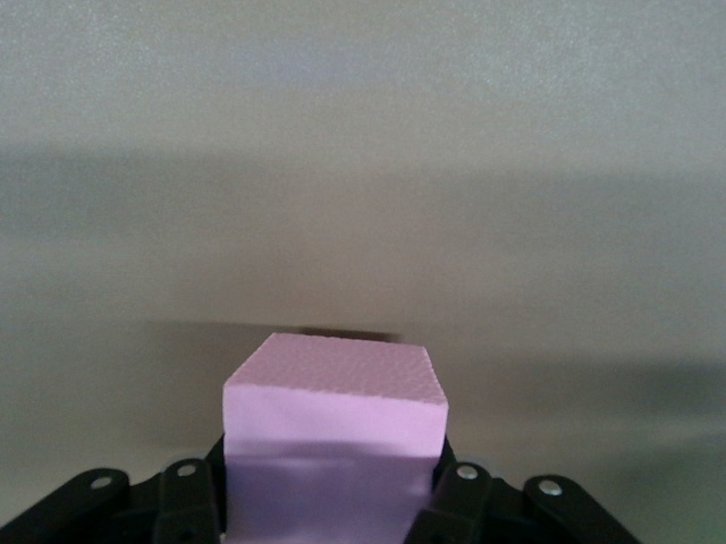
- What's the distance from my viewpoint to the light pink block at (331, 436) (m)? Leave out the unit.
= 0.111
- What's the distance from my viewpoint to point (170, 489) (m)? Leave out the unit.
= 0.105
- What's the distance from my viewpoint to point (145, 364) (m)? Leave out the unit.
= 0.184
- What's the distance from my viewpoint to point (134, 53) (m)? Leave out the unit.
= 0.144
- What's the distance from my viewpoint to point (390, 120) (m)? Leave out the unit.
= 0.155
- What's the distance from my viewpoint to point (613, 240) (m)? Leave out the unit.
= 0.176
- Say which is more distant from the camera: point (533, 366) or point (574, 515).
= point (533, 366)
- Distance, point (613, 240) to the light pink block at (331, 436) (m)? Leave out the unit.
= 0.137
